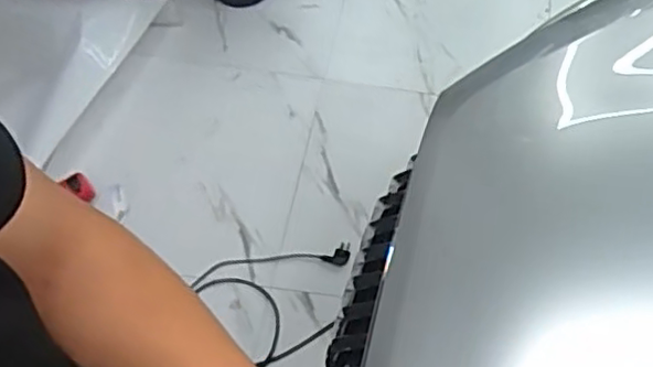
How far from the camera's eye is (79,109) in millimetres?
1841

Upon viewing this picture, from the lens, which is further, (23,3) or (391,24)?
(391,24)

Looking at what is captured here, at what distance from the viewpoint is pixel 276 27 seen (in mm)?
2054

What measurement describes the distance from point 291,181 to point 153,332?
1.317 m

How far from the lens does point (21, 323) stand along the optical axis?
394mm

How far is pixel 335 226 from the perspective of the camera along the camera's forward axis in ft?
5.662

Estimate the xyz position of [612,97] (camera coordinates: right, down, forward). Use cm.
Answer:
(36.3, -11.0, 83.6)

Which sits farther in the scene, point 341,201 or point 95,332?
point 341,201

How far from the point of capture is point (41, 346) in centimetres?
41.7

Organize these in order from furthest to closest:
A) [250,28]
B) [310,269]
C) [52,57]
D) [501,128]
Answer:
1. [250,28]
2. [52,57]
3. [310,269]
4. [501,128]

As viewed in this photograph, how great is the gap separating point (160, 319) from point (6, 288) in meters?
0.123

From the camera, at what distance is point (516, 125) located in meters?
1.427

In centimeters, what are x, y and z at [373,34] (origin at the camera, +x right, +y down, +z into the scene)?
(14.2, -43.8, 204.8)

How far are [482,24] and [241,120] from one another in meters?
0.782

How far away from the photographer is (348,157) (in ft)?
5.934

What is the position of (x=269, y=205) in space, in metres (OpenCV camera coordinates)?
(-0.134, 0.055, 1.769)

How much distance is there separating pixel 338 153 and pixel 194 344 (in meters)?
1.338

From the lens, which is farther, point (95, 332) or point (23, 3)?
point (23, 3)

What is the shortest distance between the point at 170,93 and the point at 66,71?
0.243 meters

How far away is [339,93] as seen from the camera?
1953mm

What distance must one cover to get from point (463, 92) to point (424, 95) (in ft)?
3.208

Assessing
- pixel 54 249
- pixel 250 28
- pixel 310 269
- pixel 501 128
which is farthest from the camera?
pixel 250 28

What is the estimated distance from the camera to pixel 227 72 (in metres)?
1.976
